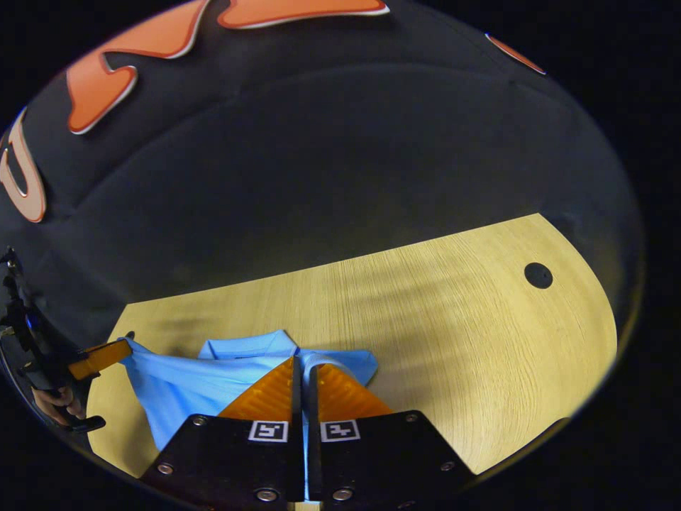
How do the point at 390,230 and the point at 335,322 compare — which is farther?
the point at 390,230

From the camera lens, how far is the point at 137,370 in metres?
0.152

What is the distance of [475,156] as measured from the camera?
212 millimetres

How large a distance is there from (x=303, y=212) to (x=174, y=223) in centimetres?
17.4

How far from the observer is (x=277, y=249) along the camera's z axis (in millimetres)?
317

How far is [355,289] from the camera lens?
1.025 feet

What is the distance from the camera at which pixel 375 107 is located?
163mm

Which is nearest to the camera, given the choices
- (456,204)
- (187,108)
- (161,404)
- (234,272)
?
(187,108)

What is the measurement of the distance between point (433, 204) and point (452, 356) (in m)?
0.210

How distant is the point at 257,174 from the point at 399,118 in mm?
155

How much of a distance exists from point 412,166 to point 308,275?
23.6 centimetres

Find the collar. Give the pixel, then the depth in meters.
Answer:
(249, 345), 0.262 meters

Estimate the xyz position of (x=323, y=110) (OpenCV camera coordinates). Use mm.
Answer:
(-8, -144, 162)

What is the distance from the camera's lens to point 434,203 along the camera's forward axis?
27.7 cm

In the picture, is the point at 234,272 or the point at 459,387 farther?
the point at 234,272

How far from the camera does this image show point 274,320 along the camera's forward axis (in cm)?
29.9

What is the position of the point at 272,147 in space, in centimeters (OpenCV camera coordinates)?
(-6.0, -11.6, 18.6)

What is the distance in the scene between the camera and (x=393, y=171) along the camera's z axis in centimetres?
22.9

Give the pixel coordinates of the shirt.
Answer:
(178, 383)
